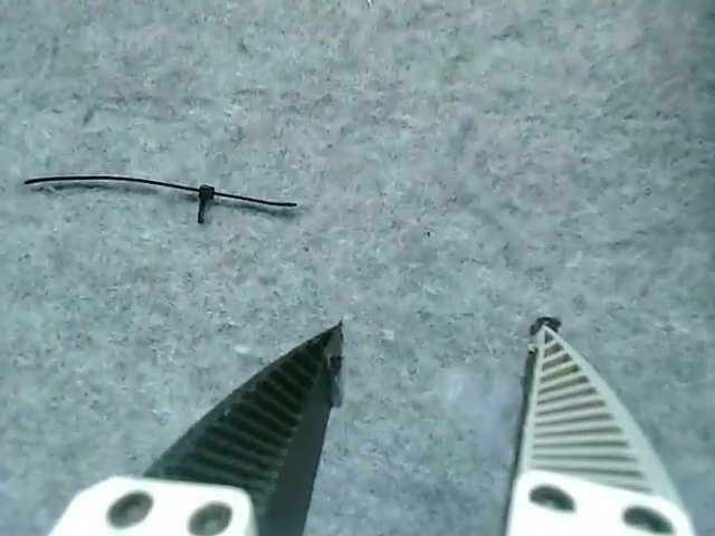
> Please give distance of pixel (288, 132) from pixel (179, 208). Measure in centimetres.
5.0 cm.
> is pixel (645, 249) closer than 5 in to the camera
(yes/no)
No.
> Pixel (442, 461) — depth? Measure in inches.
6.6 in.
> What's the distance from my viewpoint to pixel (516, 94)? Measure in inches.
6.9 in.
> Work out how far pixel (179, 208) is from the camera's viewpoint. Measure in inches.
7.5 in.
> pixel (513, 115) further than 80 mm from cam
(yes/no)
Yes.
